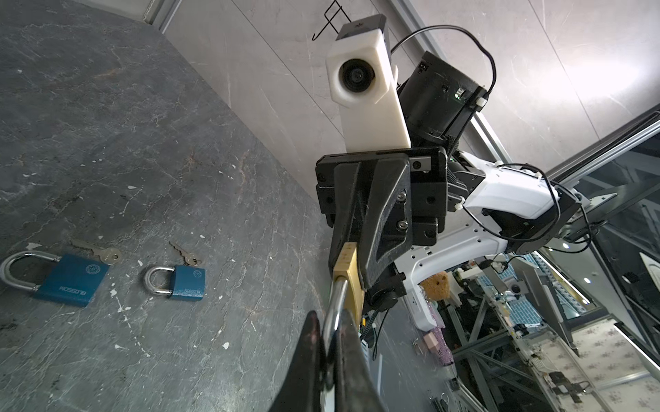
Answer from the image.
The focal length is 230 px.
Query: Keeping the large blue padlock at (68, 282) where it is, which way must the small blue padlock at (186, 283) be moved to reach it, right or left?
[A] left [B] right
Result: [A] left
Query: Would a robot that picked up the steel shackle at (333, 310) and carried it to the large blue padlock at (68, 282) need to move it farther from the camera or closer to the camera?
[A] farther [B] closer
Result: [A] farther
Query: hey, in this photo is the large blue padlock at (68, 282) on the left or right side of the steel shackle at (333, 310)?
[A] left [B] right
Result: [A] left
